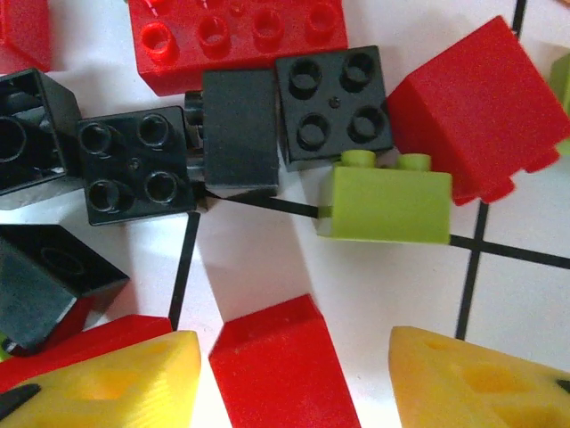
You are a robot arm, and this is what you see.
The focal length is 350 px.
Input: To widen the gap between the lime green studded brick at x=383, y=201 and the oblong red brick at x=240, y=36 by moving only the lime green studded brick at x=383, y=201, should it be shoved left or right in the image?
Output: right
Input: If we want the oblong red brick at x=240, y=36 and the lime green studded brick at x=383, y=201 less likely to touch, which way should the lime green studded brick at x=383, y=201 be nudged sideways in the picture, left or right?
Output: right
